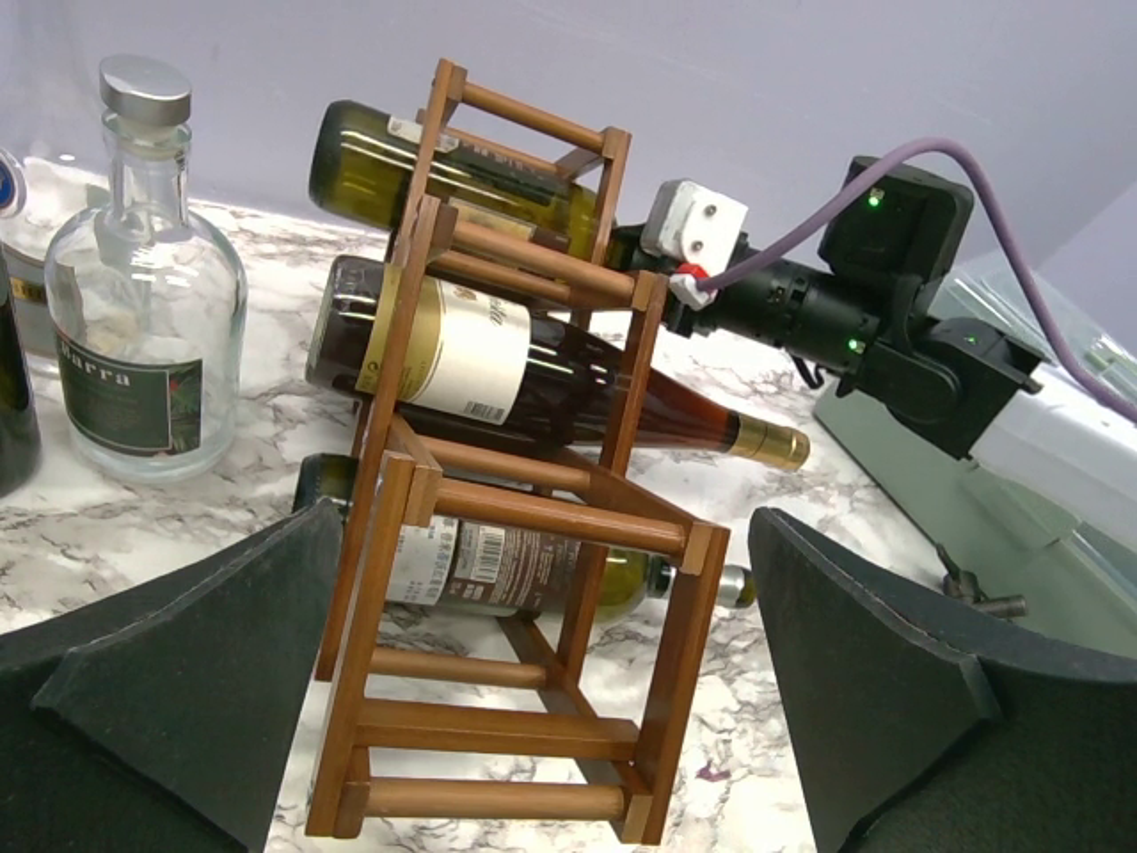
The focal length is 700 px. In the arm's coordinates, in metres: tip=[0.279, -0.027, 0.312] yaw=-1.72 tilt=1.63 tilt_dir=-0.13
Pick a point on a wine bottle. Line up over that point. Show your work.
Wine bottle: pixel (455, 564)
Going straight down, the gripper lands at: (399, 746)
Offset right in the picture ≈ 0.023 m
Offset up in the picture ≈ 0.114 m
Picture right, in the arm's axes = (cos(yaw), sin(yaw)) = (cos(-1.72), sin(-1.72)) = (-0.149, -0.989)
Picture up, in the arm's axes = (-sin(yaw), cos(yaw)) = (0.989, -0.149)
Move = offset right · picture right + offset up · picture up = 0.023 · (-0.149, -0.989) + 0.114 · (0.989, -0.149) = (0.109, -0.040) m
Goal = tip + move = (0.279, -0.027) + (0.109, -0.040) = (0.388, -0.067) m
Length of the move = √(0.109² + (-0.040)²) = 0.116 m
Lined up to begin with (within 0.02 m)? 0.116 ≥ 0.02, so no
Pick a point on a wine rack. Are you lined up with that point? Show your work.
Wine rack: pixel (626, 759)
Going straight down, the gripper lands at: (399, 746)
Offset right in the picture ≈ 0.090 m
Offset up in the picture ≈ 0.006 m
Picture right, in the arm's axes = (cos(yaw), sin(yaw)) = (cos(-1.72), sin(-1.72)) = (-0.149, -0.989)
Picture up, in the arm's axes = (-sin(yaw), cos(yaw)) = (0.989, -0.149)
Move = offset right · picture right + offset up · picture up = 0.090 · (-0.149, -0.989) + 0.006 · (0.989, -0.149) = (-0.007, -0.090) m
Goal = tip + move = (0.279, -0.027) + (-0.007, -0.090) = (0.272, -0.117) m
Length of the move = √((-0.007)² + (-0.090)²) = 0.090 m
Lined up (within 0.02 m)? 0.090 ≥ 0.02, so no
